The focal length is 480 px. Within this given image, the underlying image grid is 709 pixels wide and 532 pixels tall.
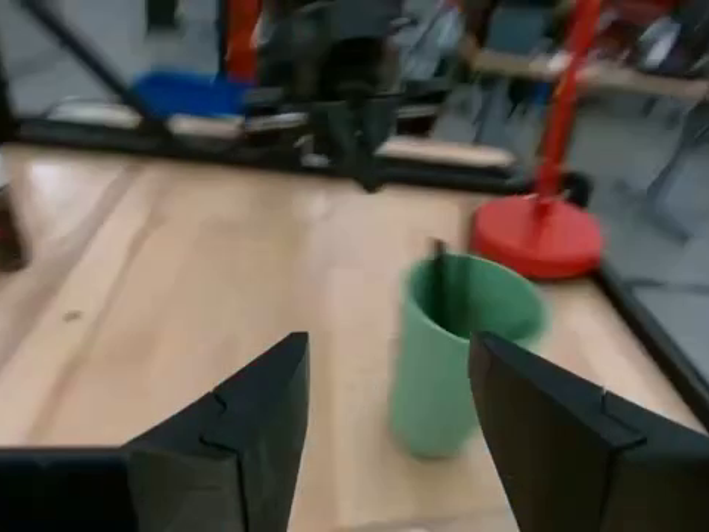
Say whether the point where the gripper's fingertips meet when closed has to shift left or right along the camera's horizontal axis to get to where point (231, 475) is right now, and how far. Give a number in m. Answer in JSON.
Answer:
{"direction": "left", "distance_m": 0.022}

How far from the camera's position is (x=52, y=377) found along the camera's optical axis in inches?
13.20

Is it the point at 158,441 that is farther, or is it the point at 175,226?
the point at 175,226

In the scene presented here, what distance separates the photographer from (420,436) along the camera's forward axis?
12.30 inches

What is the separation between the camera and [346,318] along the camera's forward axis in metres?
0.433

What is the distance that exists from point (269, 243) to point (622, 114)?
14.442 ft

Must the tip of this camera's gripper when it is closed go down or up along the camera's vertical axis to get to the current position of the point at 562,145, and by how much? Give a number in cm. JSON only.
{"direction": "up", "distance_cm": 13.8}

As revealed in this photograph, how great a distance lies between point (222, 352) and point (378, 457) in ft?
0.483

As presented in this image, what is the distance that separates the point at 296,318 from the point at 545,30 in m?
1.932

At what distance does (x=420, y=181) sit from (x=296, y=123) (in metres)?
0.314

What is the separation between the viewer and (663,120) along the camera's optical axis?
3923mm

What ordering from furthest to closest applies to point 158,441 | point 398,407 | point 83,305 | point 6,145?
point 6,145, point 83,305, point 398,407, point 158,441

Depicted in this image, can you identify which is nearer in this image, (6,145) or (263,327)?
(263,327)

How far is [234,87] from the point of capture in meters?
2.250

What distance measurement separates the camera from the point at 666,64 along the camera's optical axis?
2.206 meters

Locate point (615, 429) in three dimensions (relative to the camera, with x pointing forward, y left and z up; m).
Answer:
(0.063, -0.034, -0.021)

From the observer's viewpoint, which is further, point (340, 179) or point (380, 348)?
point (340, 179)

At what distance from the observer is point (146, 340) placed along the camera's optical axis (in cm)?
37.7

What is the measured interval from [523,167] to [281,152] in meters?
0.371

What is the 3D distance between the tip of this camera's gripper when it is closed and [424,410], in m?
0.201

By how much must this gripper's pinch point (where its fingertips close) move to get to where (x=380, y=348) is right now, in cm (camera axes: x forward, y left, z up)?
(29.7, -1.4, -5.1)

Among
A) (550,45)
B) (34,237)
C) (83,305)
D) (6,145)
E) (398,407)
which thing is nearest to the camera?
(398,407)

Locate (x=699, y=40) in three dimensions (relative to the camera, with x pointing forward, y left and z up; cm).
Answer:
(228.9, -163.0, 106.6)

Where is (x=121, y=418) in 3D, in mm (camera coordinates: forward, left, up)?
(316, 157, -103)

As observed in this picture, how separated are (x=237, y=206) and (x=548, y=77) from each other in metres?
1.762

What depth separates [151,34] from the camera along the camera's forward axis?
3.133 meters

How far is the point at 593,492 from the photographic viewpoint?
6.3 centimetres
